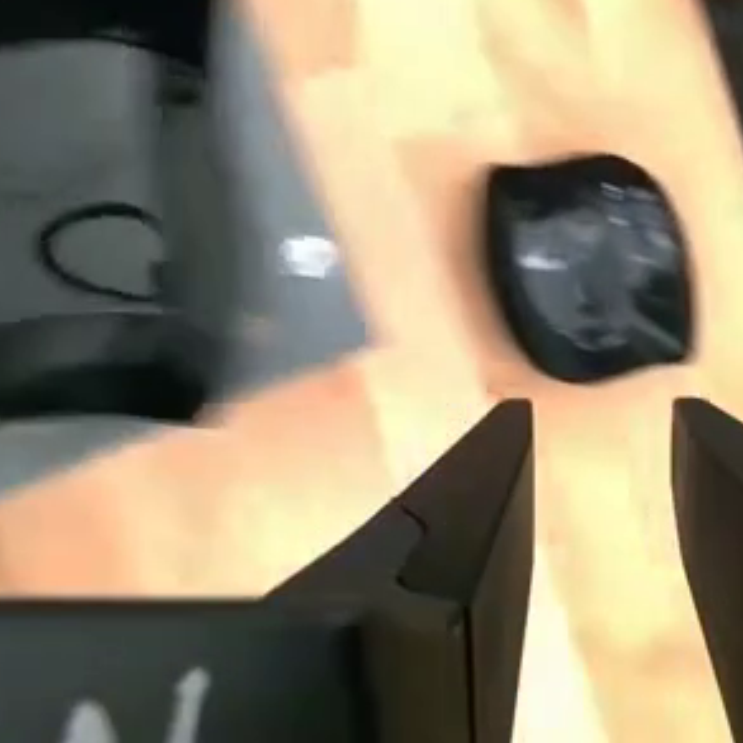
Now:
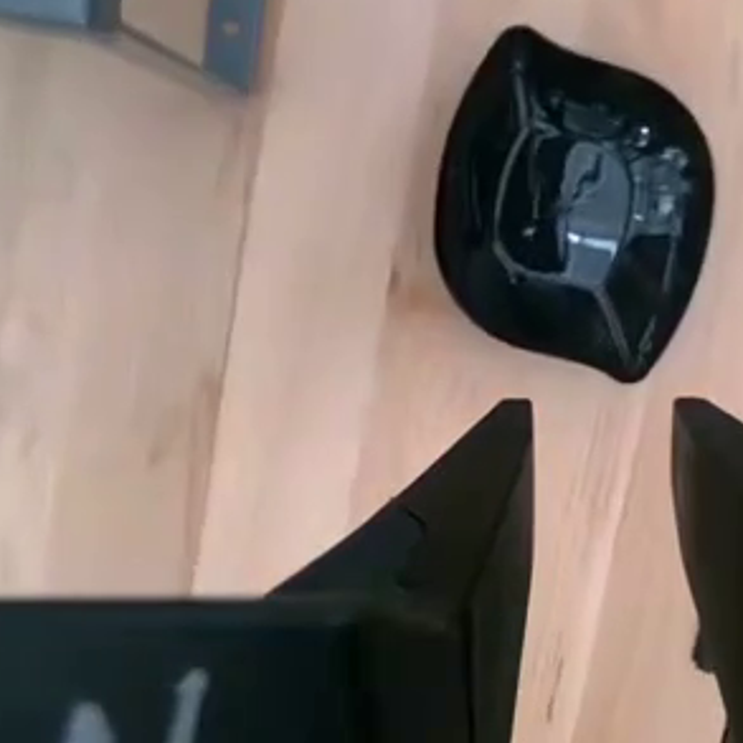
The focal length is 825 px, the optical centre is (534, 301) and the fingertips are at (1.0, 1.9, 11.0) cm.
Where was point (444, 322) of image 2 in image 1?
[540, 394]
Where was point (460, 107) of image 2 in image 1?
[487, 246]
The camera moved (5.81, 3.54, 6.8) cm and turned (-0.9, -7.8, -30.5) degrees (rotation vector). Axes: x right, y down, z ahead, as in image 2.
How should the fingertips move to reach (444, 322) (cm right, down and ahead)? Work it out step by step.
In image 1: (540, 394)
Lens distortion: small
Corrected for the turn = (540, 394) rotated by (0.9, 7.8, 30.5) degrees = (603, 401)
Shift in x = 603 - 444 = 159 px
Pixels from centre = 603 - 534 = 69 px
Depth = (focal length * move right - pixels from centre * move ahead) / shift = (825 * 5.81 - 69 * 6.8) / 159 = (4793.25 - 469.2) / 159 = 4324.05 / 159 = 27.2 cm
Right of the camera = (x - centre x) * depth / focal length = (444 - 534) * 27.2 / 825 = -3.0 cm
Down from the camera = (y - centre y) * depth / focal length = (322 - 301) * 27.2 / 825 = 0.7 cm
Offset = (right, down, depth) - fingertips = (-3.0, 0.7, 27.2) - (1.0, 1.9, 11.0) = (-4.0, -1.2, 16.2) cm
Would the fingertips close on that exact spot? no
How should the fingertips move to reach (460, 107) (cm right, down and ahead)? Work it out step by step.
In image 1: (487, 246)
Lens distortion: small
Corrected for the turn = (487, 246) rotated by (0.9, 7.8, 30.5) degrees = (632, 246)
Shift in x = 632 - 460 = 172 px
Pixels from centre = 632 - 534 = 98 px
Depth = (focal length * move right - pixels from centre * move ahead) / shift = (825 * 5.81 - 98 * 6.8) / 172 = (4793.25 - 666.4) / 172 = 4126.85 / 172 = 24.0 cm
Right of the camera = (x - centre x) * depth / focal length = (460 - 534) * 24.0 / 825 = -2.2 cm
Down from the camera = (y - centre y) * depth / focal length = (107 - 301) * 24.0 / 825 = -5.6 cm
Offset = (right, down, depth) - fingertips = (-2.2, -5.6, 24.0) - (1.0, 1.9, 11.0) = (-3.2, -7.5, 13.0) cm
Would the fingertips close on that exact spot? no
